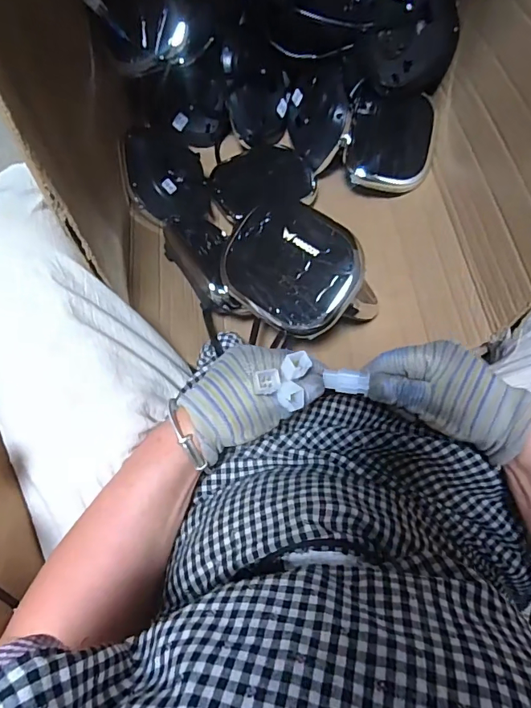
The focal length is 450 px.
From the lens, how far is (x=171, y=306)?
19.71 inches

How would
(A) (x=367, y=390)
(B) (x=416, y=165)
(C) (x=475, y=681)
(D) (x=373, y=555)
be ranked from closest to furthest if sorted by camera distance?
(C) (x=475, y=681) → (D) (x=373, y=555) → (A) (x=367, y=390) → (B) (x=416, y=165)

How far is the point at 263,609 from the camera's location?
220mm

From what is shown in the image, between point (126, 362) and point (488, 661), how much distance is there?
0.30 metres

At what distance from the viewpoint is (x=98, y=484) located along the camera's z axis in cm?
35.0

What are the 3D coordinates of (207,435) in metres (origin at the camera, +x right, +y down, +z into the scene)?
(-0.045, 0.064, 0.342)

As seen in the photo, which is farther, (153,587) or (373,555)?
(153,587)

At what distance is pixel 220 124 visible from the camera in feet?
2.29

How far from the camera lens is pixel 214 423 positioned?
34.4 centimetres

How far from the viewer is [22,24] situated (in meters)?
0.38

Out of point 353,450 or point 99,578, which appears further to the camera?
point 353,450

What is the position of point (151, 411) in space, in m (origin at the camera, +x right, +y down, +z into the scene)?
(-0.098, 0.050, 0.378)

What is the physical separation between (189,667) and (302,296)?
1.104 ft

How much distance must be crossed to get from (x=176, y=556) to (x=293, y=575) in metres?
0.13

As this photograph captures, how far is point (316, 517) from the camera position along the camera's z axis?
11.49 inches

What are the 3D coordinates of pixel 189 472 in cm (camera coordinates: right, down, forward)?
(-6.1, 9.4, 34.7)

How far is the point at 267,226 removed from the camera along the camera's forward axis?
0.47 meters

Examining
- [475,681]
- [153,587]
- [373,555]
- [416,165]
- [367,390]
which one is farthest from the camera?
[416,165]

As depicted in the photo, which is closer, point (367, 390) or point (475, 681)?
point (475, 681)

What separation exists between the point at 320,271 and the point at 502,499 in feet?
0.86

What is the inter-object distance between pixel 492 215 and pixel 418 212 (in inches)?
5.21

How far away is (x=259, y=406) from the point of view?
34.8 centimetres

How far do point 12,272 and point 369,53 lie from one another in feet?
1.72
